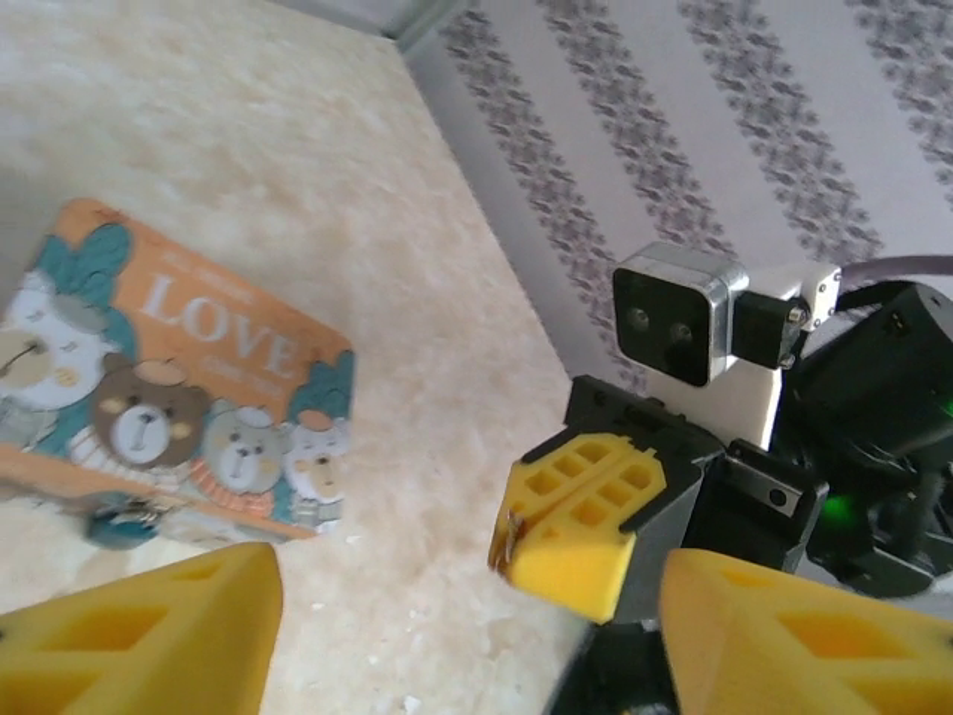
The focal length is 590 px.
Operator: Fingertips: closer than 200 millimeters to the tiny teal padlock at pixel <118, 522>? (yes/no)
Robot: No.
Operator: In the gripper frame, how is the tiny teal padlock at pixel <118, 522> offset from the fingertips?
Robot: Left 166 millimeters, down 116 millimeters, forward 142 millimeters.
